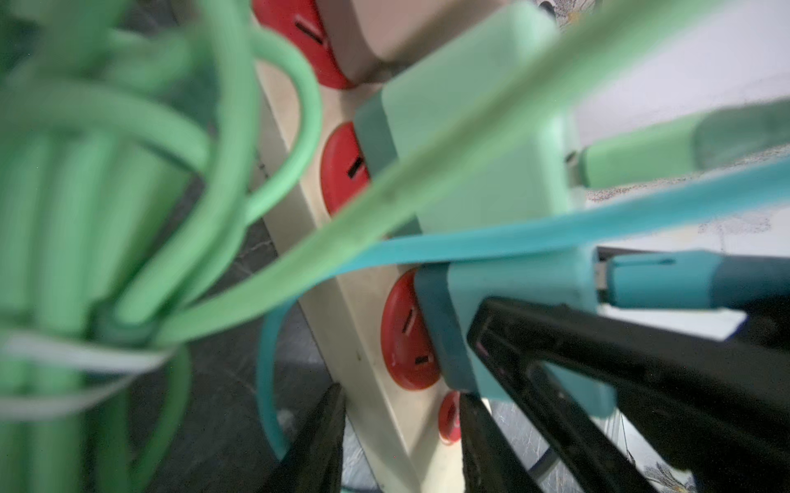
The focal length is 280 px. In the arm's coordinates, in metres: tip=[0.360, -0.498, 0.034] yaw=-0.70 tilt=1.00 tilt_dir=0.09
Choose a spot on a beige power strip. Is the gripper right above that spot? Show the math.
Beige power strip: at (393, 416)
Where the gripper would land: (401, 399)
Error right in the image ~ -0.009 m
Error up in the image ~ -0.002 m
Image right, in the arm's axes = (cos(yaw), sin(yaw)) = (cos(-0.70), sin(-0.70)) = (0.765, -0.644)
Image up, in the arm's axes = (-sin(yaw), cos(yaw)) = (0.644, 0.765)
Move = error right * image right + error up * image up = -0.009 * (0.765, -0.644) + (-0.002) * (0.644, 0.765) = (-0.008, 0.004) m
Goal = tip + move = (0.360, -0.498) + (-0.008, 0.004) = (0.352, -0.494) m
Length of the move = sqrt((-0.008)**2 + 0.004**2) = 0.009 m
Lined up (within 0.02 m)? 0.009 < 0.02, so yes
